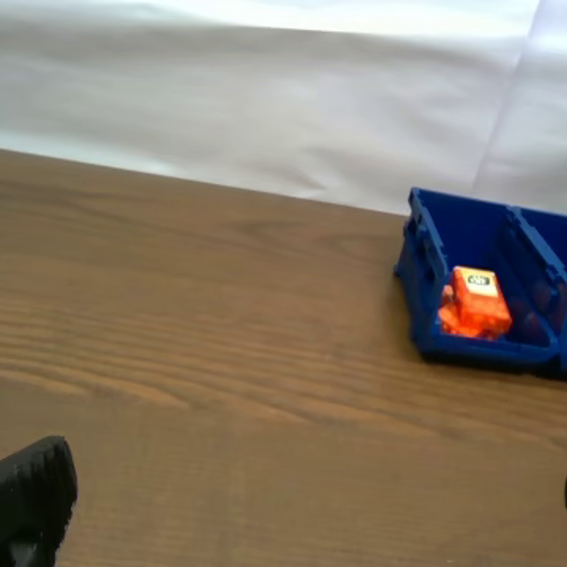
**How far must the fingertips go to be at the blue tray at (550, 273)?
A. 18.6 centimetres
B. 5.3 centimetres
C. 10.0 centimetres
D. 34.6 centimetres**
D. 34.6 centimetres

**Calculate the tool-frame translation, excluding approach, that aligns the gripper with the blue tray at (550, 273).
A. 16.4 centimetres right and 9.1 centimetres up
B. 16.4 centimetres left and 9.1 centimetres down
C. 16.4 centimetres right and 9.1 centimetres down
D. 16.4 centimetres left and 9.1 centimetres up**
C. 16.4 centimetres right and 9.1 centimetres down

